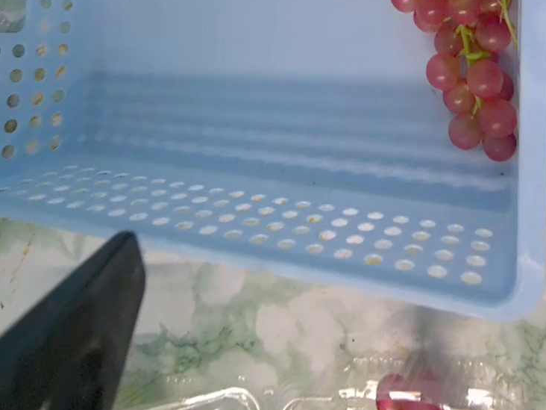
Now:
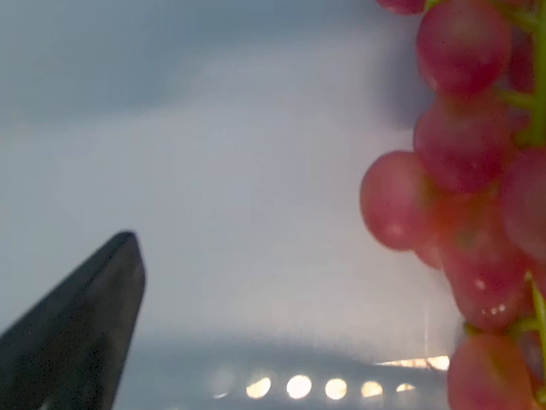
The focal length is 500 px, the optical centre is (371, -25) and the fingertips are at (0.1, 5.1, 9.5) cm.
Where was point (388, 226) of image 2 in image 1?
[400, 1]
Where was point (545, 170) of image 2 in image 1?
out of view
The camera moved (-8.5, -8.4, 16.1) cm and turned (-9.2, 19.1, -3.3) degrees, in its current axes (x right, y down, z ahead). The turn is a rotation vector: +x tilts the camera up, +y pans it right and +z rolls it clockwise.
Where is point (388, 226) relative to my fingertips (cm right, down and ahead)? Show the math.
Match in image 1: (400, 1)
Lens distortion: small
Corrected for the turn = (400, 1) rotated by (9.2, -19.1, 3.3) degrees = (230, -84)
Parallax in y = -84 − 226 = -310 px
Pixels from centre = -84 − (-25) = -59 px
Depth = (focal length × move down − pixels from centre × move ahead) ÷ parallax = (500 × (-8.4) − (-59) × 16.1) ÷ (-310) = (-4200 − (-949.9)) ÷ (-310) = -3250.1 ÷ (-310) = 10.5 cm
Right of the camera ≈ 0.3 cm
Down from the camera ≈ 4.9 cm
From the fingertips = (right, down, depth) − fingertips = (0.3, 4.9, 10.5) − (0.1, 5.1, 9.5) = (0.2, -0.2, 1.0) cm
Between the fingers? maybe
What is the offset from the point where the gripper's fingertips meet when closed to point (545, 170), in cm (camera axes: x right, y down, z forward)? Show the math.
Match in image 1: out of view, so can't triangulate
Depth by eye ≈ 9.1 cm
Right of the camera ≈ 3.1 cm
Down from the camera ≈ 3.3 cm
From the fingertips = (right, down, depth) − fingertips = (3.1, 3.3, 9.1) − (0.1, 5.1, 9.5) = (3.0, -1.8, -0.4) cm
Between the fingers? maybe
